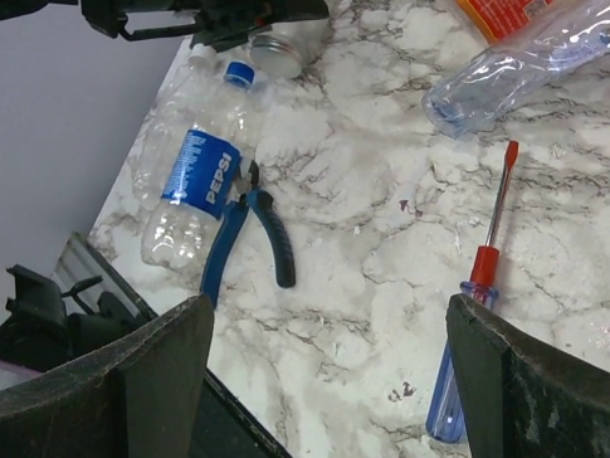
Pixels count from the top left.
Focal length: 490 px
<question>When you look at this photo, can you tell me which of the two, the point at (59, 111) or the point at (288, 96), is positioned farther away from the camera that took it?</question>
<answer>the point at (59, 111)</answer>
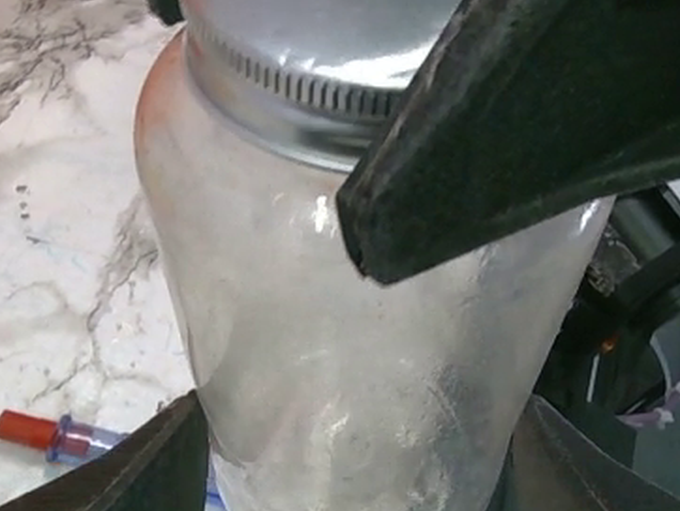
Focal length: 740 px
<question>When you look at this photo, can you tell me which of the two, the point at (479, 446) or the point at (603, 119), is positioned farther away from the camera that took it?</question>
<answer>the point at (479, 446)</answer>
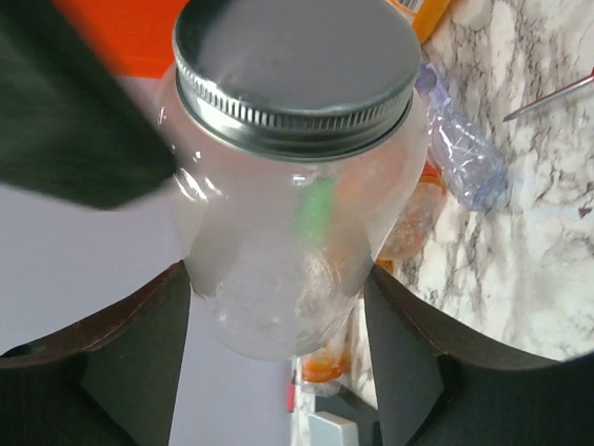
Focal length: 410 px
<question>When you look at this photo, can you tell me which of the two, the point at (288, 7) or the point at (250, 364), is positioned farther away from the camera that took it?</question>
<answer>the point at (250, 364)</answer>
